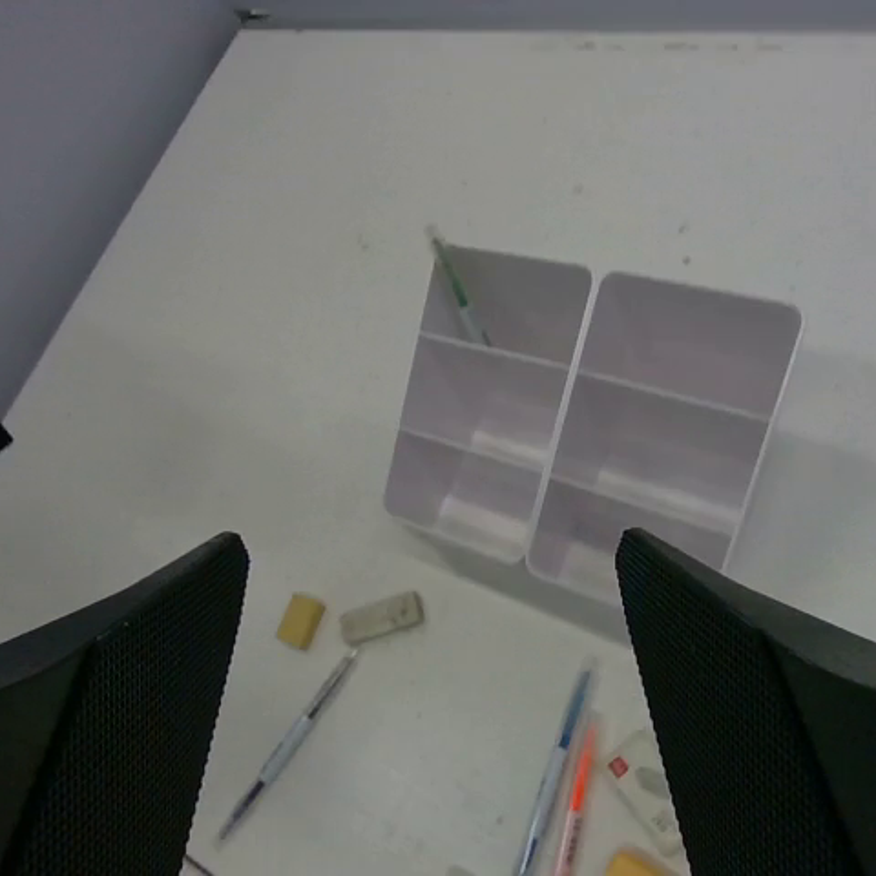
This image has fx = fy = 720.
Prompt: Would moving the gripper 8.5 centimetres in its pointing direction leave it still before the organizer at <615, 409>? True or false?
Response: true

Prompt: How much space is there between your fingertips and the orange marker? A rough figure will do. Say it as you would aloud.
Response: thirty centimetres

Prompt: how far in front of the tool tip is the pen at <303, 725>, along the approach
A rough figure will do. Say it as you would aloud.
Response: seven centimetres

